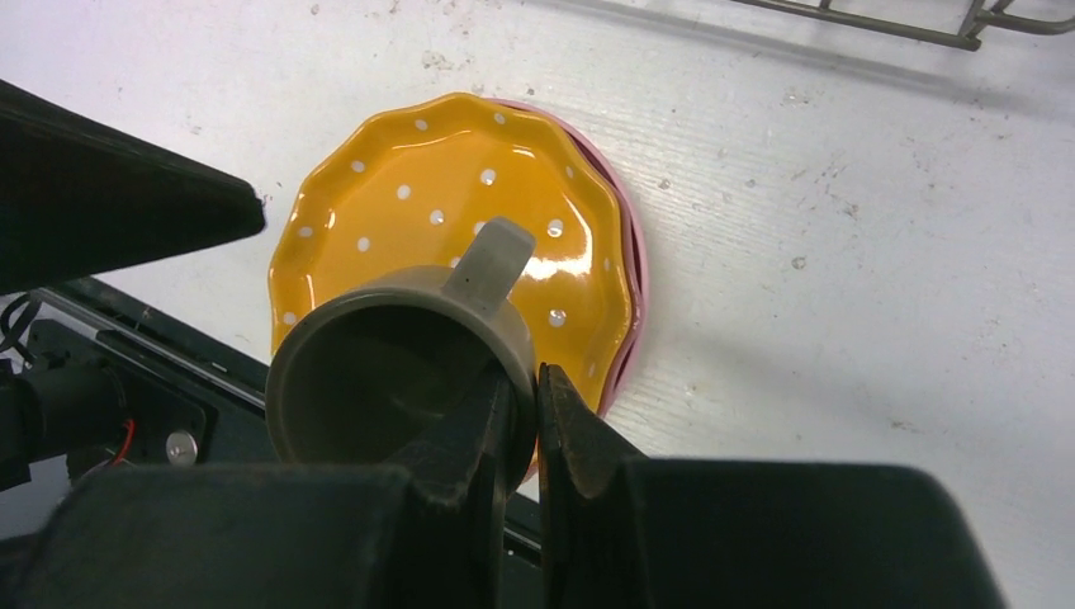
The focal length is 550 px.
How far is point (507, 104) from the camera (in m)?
0.28
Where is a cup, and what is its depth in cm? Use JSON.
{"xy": [378, 362], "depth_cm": 15.8}
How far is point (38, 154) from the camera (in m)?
0.10
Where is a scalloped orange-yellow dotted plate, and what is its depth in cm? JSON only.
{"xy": [453, 161], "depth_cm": 28.5}
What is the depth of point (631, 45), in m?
0.30
